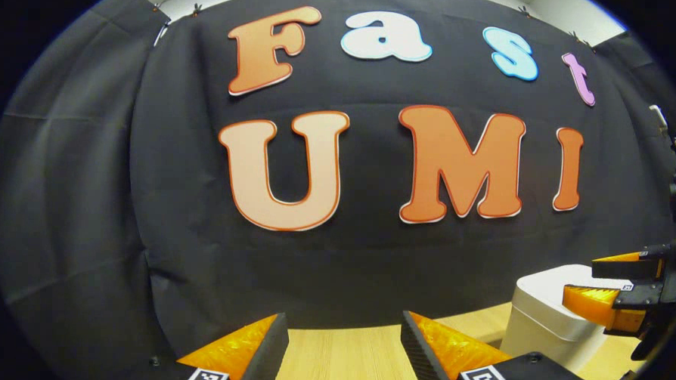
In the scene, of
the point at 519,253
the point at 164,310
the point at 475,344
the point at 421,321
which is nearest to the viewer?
the point at 475,344

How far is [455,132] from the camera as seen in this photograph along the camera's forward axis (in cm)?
23.9

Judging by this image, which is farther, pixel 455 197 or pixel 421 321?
pixel 455 197

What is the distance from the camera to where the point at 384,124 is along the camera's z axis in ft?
0.791

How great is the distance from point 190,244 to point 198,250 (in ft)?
0.047

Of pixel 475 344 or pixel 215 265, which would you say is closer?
pixel 475 344

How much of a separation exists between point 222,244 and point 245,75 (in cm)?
23.0

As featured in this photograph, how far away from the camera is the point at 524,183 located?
0.245m

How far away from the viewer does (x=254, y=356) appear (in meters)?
0.076

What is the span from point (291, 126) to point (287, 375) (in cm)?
31.6

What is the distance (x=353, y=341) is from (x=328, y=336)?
0.036 meters

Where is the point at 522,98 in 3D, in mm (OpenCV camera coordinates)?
(247, -150, 236)

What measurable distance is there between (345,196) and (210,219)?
0.160 metres

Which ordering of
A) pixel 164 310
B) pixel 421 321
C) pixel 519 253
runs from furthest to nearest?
1. pixel 519 253
2. pixel 164 310
3. pixel 421 321

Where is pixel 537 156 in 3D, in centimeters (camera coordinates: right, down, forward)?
(26.4, -6.0, 24.0)

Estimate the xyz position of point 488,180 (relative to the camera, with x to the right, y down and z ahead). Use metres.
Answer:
(0.177, -0.017, 0.246)

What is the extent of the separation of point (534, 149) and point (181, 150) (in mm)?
435

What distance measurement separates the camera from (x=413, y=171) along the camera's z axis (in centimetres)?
24.7

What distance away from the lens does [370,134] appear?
24.3 cm

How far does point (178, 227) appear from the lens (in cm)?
22.6

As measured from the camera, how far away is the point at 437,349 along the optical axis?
3.11 inches

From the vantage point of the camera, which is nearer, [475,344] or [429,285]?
[475,344]

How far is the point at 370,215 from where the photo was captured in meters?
0.253
